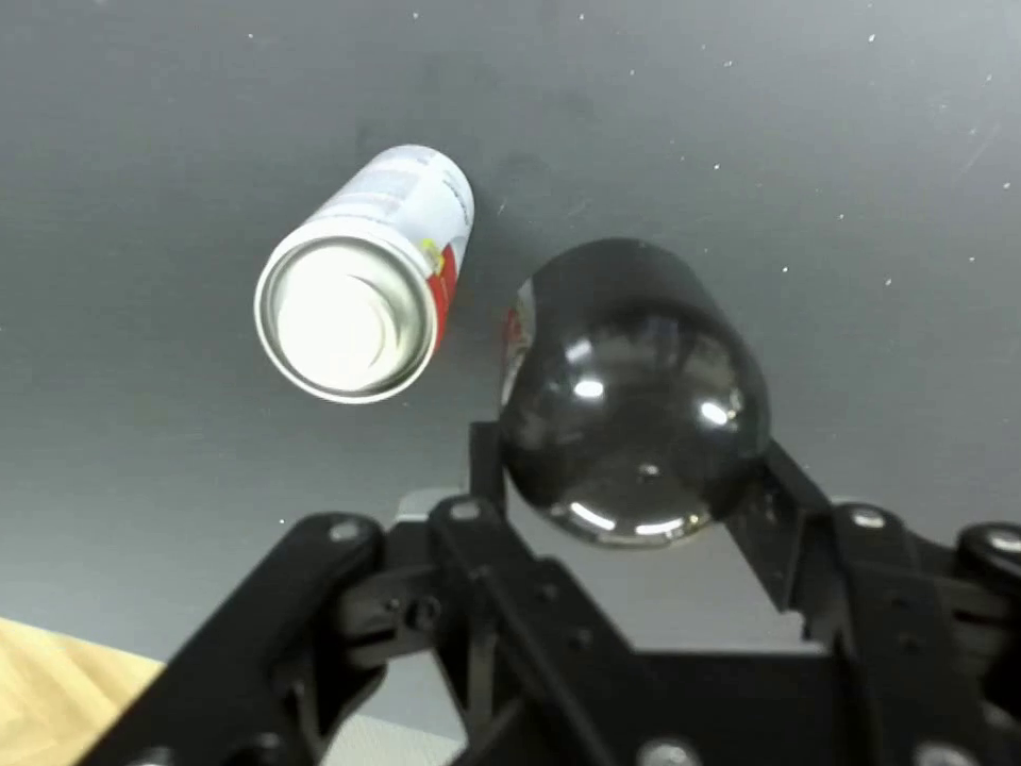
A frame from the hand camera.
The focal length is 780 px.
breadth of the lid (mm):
49
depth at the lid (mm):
136
